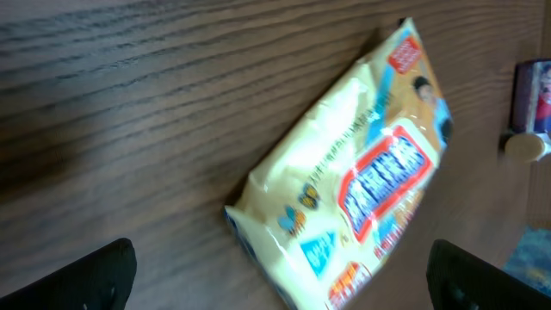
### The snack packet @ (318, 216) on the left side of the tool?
No

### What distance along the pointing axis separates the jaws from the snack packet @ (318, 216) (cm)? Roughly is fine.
7 centimeters

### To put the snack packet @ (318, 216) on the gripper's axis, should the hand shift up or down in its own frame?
Down

